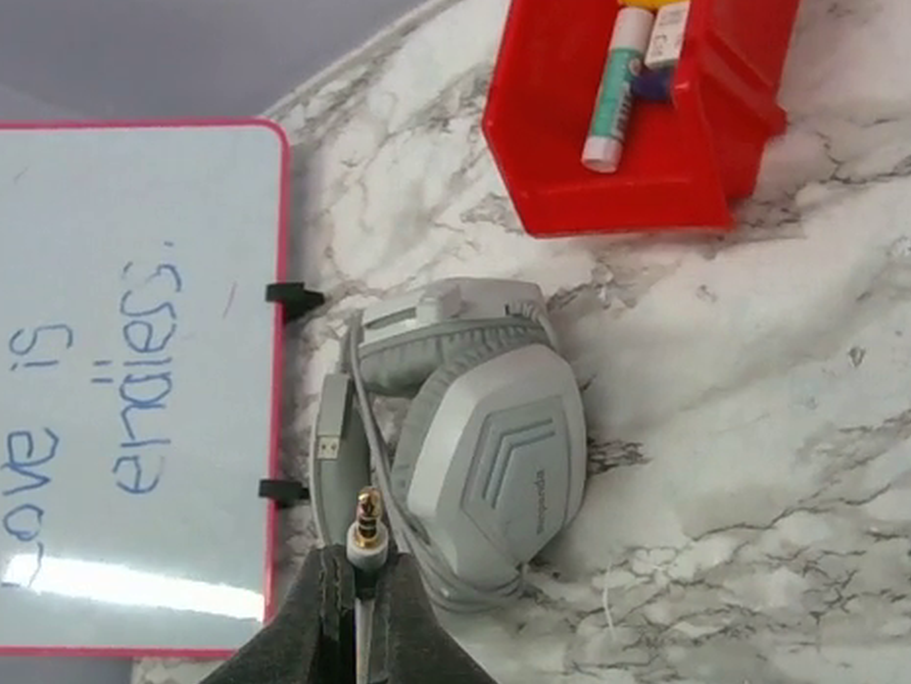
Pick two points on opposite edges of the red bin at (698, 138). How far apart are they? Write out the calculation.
Real size ~ 13.7 cm
Edge pixels: (484, 111), (782, 111)
Size in pixels = 782 - 484 = 298 px
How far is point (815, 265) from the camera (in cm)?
36.5
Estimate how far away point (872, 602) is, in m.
0.326
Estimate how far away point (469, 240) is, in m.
0.540
